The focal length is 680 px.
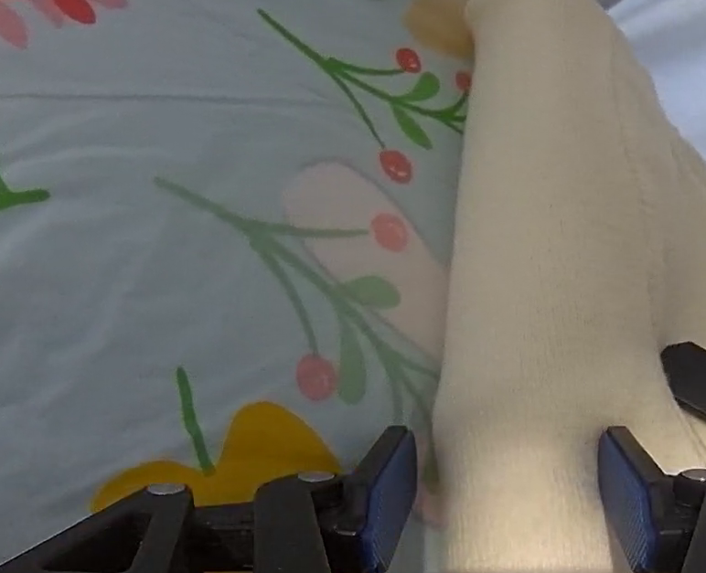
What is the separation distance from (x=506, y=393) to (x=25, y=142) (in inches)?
5.02

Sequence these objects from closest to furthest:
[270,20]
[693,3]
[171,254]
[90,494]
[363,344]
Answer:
1. [90,494]
2. [171,254]
3. [363,344]
4. [270,20]
5. [693,3]

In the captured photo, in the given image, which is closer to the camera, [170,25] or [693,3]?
[170,25]

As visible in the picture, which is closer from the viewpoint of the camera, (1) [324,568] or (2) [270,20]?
(1) [324,568]

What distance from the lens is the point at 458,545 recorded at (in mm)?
141

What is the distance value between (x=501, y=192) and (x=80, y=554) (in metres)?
0.144

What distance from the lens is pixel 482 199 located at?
0.190m

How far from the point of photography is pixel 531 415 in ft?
0.489

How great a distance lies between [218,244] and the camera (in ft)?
0.546

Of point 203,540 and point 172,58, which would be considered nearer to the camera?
point 203,540

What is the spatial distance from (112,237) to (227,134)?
0.047m

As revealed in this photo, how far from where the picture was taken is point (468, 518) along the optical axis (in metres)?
0.142

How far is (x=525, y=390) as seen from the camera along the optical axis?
6.00 inches

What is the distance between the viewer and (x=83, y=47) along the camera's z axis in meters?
0.165

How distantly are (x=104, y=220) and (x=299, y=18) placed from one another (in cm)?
10.5

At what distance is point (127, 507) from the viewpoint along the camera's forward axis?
0.309 feet

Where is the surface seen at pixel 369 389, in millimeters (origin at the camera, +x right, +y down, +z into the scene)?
(4, 26, 173)

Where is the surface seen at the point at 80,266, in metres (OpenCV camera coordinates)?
(-0.061, -0.004, 0.144)

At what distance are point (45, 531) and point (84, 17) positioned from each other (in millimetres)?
129

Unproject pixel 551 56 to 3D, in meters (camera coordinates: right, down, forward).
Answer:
(0.061, -0.074, 0.204)

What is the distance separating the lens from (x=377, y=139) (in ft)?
0.703

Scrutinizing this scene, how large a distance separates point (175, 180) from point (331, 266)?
0.156 ft

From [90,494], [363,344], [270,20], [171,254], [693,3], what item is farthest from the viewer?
[693,3]
